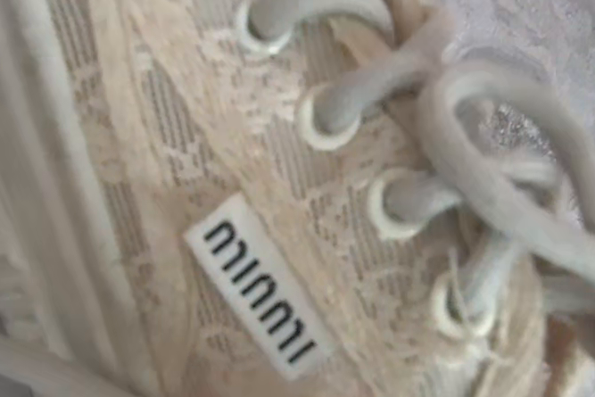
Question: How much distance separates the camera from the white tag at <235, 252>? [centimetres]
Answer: It's roughly 9.2 centimetres from the lens.

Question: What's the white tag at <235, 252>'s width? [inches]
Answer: Just about 0.4 inches.

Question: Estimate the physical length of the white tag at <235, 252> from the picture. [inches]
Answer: It's 1.1 inches long.

